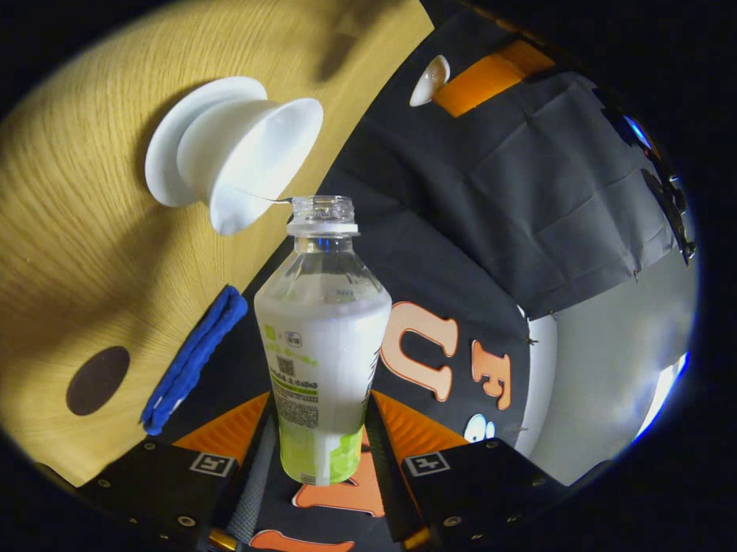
**Question:** Has the spot at pixel x=148, y=287 got more than 6.9 cm of space between it and the camera? Answer yes or no.
**Answer:** yes

**Question:** Which one is farther, camera-wise: the spot at pixel x=330, y=217 or the spot at pixel x=496, y=348?
**Answer:** the spot at pixel x=496, y=348

**Question:** depth of the spot at pixel x=301, y=353
**Answer:** about 8.4 cm

**Question:** For this image, is the camera closer to the spot at pixel x=308, y=457 or not, when compared with the spot at pixel x=230, y=392? Answer yes or no.
**Answer:** yes

**Question:** Estimate, in the real 3D scene, the distance from the spot at pixel x=533, y=310 to the spot at pixel x=330, y=217.
**Answer:** about 163.2 cm

**Question:** What's the depth of the spot at pixel x=533, y=310 in this frame?
**Answer:** about 131.2 cm

**Question:** Roughly how far is the spot at pixel x=496, y=348 from the spot at pixel x=301, y=353 in the actual scene?
**Answer:** about 111.8 cm

